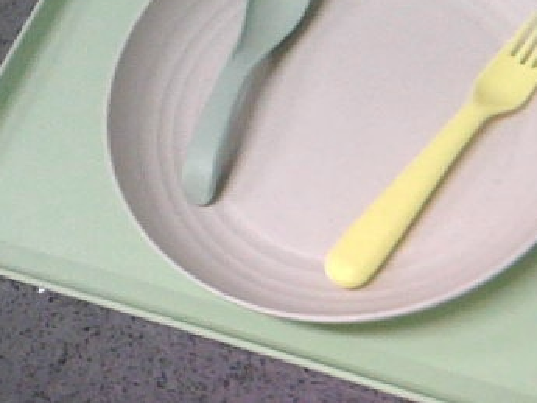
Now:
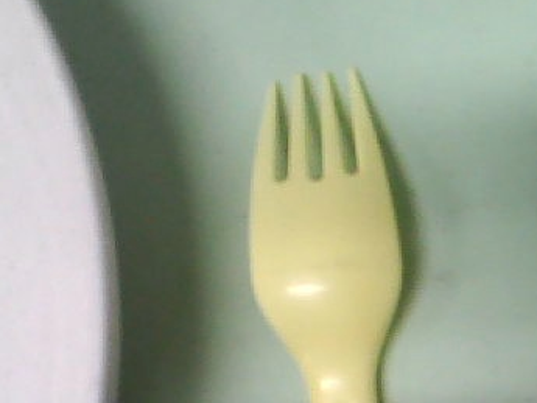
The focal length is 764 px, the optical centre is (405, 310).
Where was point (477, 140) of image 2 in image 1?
out of view
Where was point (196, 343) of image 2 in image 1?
out of view
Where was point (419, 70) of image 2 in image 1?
out of view
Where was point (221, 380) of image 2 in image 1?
out of view
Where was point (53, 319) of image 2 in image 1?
out of view
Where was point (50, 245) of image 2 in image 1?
out of view
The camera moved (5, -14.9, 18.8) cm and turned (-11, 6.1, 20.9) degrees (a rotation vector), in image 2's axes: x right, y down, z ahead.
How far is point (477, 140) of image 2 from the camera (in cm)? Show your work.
In image 1: out of view, so can't triangulate
Estimated depth ≈ 14.3 cm
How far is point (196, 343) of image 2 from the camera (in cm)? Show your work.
In image 1: out of view, so can't triangulate
Estimated depth ≈ 14.3 cm
